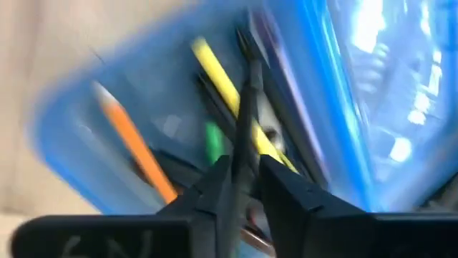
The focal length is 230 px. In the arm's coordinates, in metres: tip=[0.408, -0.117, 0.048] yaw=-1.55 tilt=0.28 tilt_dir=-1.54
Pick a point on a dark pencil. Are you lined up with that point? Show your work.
Dark pencil: at (246, 107)
Where the gripper would land: (226, 135)
Offset right in the image ≈ 0.010 m
Offset up in the image ≈ 0.019 m
Image right, in the arm's axes = (cos(yaw), sin(yaw)) = (cos(-1.55), sin(-1.55)) = (0.021, -1.000)
Image up, in the arm's axes = (-sin(yaw), cos(yaw)) = (1.000, 0.021)
Move = offset right × image right + offset up × image up = 0.010 × (0.021, -1.000) + 0.019 × (1.000, 0.021) = (0.019, -0.010) m
Goal = tip + move = (0.408, -0.117) + (0.019, -0.010) = (0.427, -0.127) m
Length of the move = √(0.019² + (-0.010)²) = 0.021 m
Lined up (within 0.02 m)? 0.021 ≥ 0.02, so no
